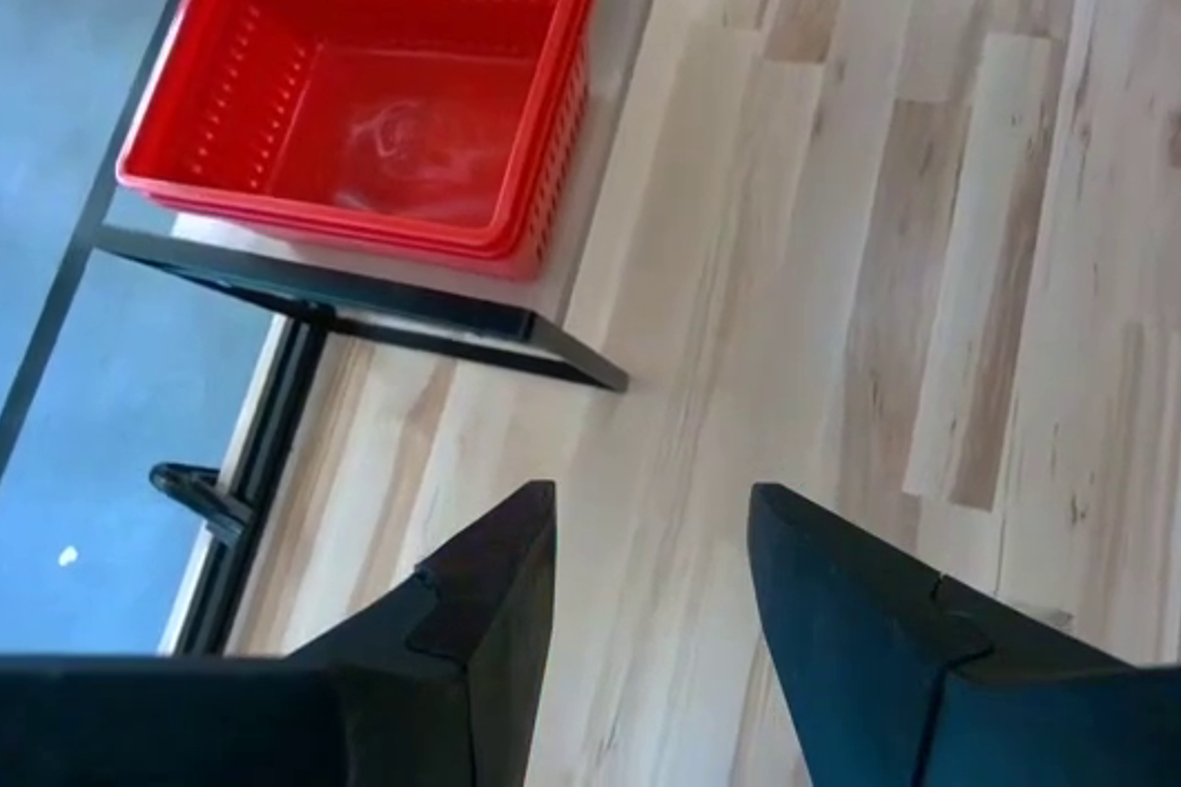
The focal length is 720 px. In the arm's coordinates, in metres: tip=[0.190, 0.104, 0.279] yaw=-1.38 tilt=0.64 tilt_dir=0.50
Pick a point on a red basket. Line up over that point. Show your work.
Red basket: pixel (362, 119)
Where the gripper would land: (746, 565)
Error right in the picture ≈ -0.152 m
Error up in the picture ≈ 0.190 m
Picture right, in the arm's axes = (cos(yaw), sin(yaw)) = (cos(-1.38), sin(-1.38)) = (0.190, -0.982)
Picture up, in the arm's axes = (-sin(yaw), cos(yaw)) = (0.982, 0.190)
Move = error right × picture right + error up × picture up = -0.152 × (0.190, -0.982) + 0.190 × (0.982, 0.190) = (0.158, 0.185) m
Target = tip + move = (0.190, 0.104) + (0.158, 0.185) = (0.348, 0.289) m
Length of the move = √(0.158² + 0.185²) = 0.243 m
Lined up to begin with (within 0.02 m)? 0.243 ≥ 0.02, so no
